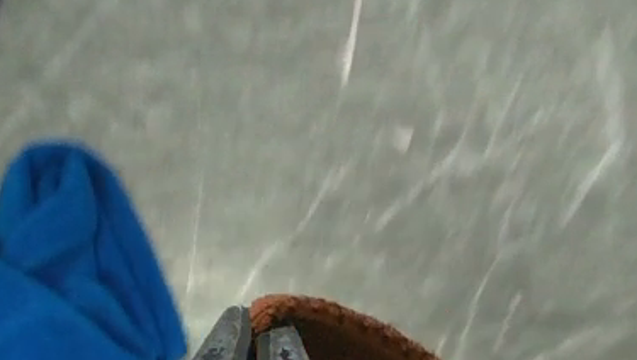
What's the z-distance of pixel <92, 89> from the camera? 54.6 centimetres from the camera.
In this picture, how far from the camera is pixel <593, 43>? Depth: 55.1 centimetres.
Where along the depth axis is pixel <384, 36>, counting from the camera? The depth is 55.8 centimetres.
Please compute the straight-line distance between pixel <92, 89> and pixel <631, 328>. 40.7 centimetres or so.
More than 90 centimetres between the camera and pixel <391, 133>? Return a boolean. False
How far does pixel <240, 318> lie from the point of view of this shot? 13.0 centimetres.
